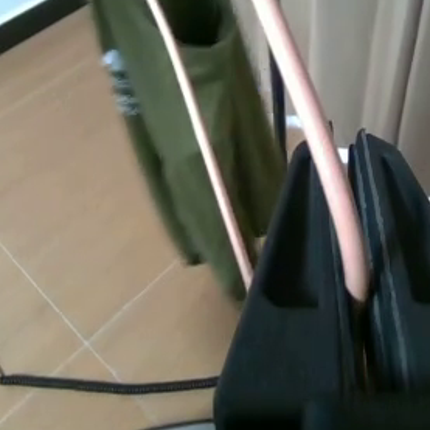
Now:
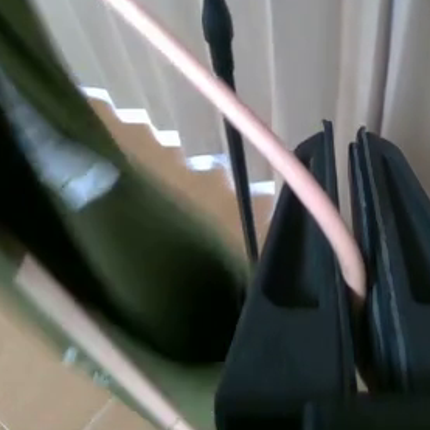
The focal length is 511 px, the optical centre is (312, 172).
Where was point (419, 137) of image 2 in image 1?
out of view
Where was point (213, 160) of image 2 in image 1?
hidden
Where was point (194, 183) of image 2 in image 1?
hidden
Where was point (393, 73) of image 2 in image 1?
out of view
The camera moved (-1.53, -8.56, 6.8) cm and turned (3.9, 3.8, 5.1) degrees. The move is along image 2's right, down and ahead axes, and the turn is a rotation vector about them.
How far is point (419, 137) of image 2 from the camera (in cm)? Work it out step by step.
Same point in image 1: out of view, so can't triangulate
Depth by eye ≈ 84.7 cm
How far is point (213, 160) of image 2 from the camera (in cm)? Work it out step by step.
Same point in image 1: hidden, so can't triangulate
Depth by eye ≈ 132.7 cm
